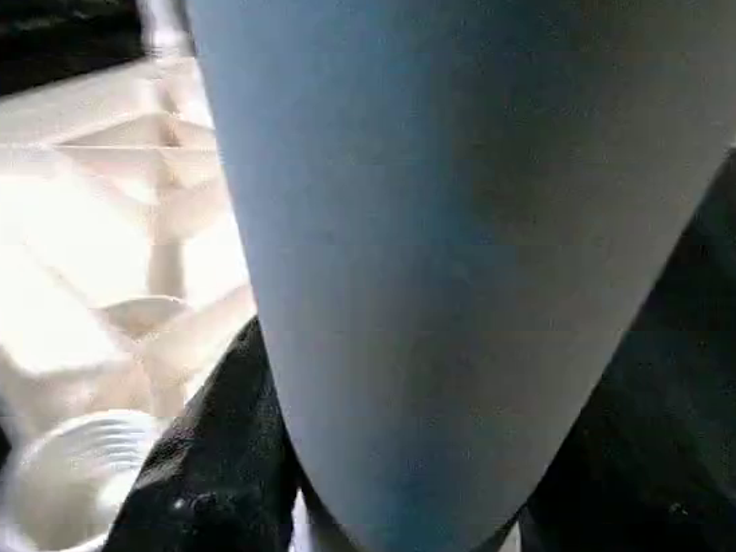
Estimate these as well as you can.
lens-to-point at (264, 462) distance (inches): 2.6
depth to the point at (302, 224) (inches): 1.9
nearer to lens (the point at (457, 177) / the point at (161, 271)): point at (457, 177)
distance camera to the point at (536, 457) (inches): 2.8
